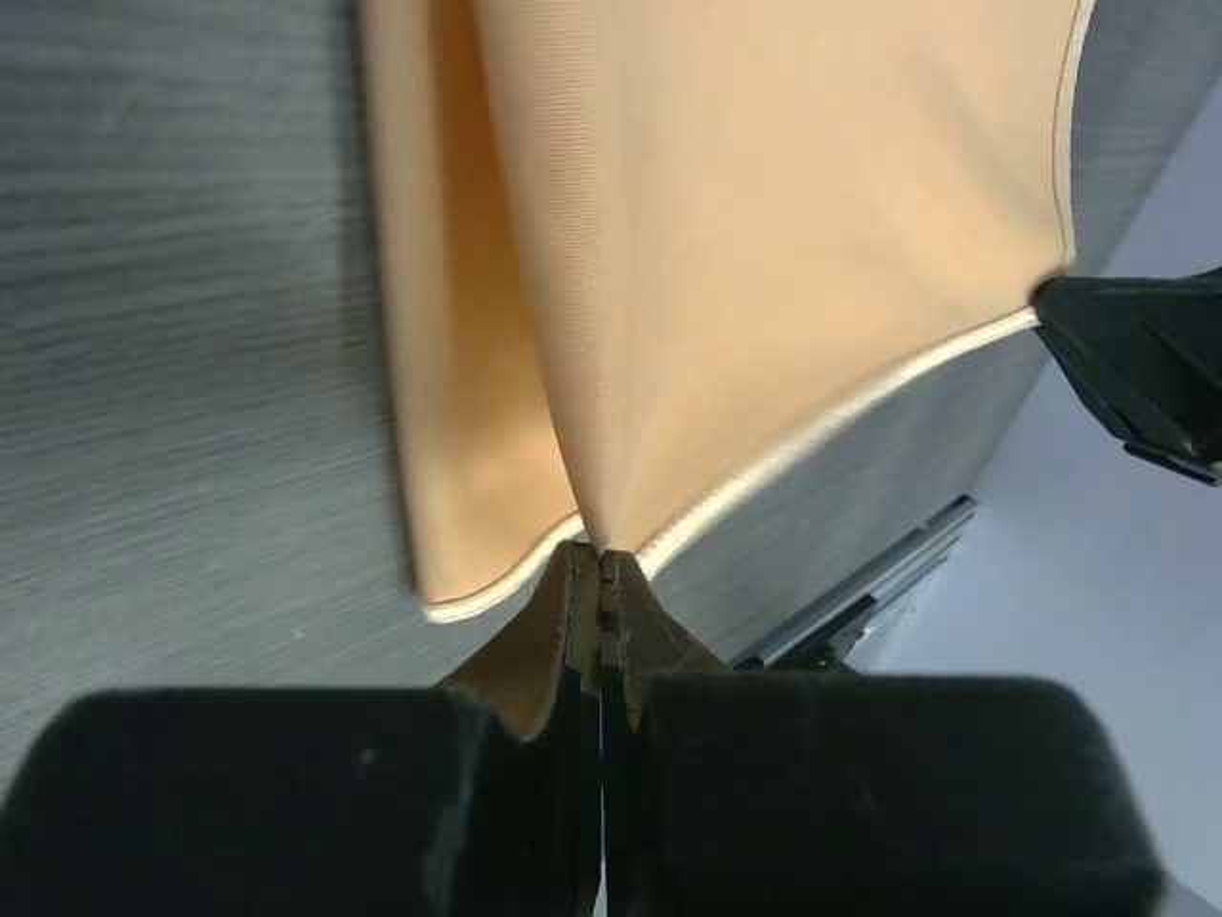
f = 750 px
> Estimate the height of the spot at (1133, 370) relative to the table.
It's 0.092 m up.
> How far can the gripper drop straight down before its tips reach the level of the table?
The drop is 0.054 m.
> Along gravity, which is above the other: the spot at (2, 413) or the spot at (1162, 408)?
The spot at (1162, 408) is higher.
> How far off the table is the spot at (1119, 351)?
It's 0.085 m up.
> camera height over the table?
The camera is at 0.124 m.
